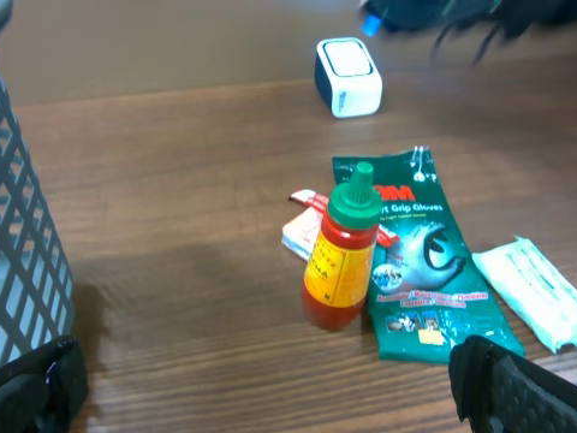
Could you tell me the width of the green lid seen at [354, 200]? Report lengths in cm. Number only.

3.6

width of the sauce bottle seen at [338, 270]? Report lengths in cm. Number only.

4.5

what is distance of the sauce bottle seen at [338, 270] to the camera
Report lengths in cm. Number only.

32.2

